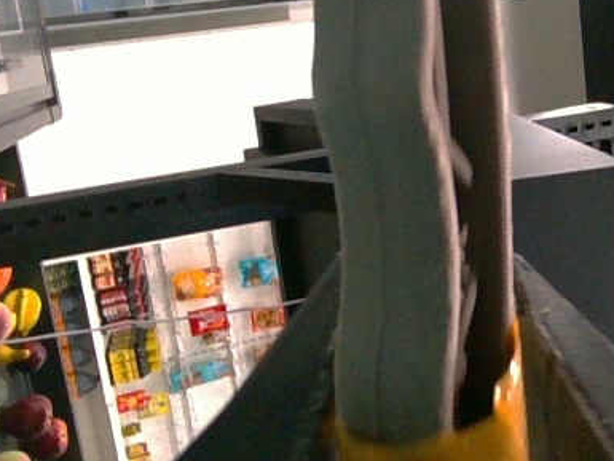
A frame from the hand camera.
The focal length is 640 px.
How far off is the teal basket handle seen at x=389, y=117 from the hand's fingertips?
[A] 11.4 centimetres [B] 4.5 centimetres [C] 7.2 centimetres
B

